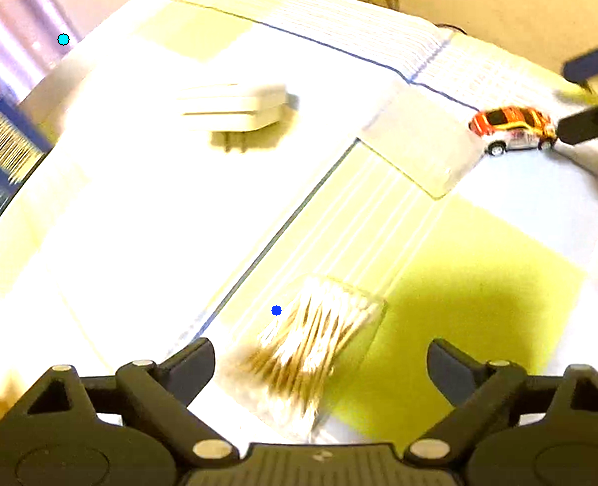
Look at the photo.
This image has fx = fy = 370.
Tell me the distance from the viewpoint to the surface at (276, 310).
0.208 meters

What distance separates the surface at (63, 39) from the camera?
0.962 meters

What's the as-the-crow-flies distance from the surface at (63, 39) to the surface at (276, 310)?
1.346 meters

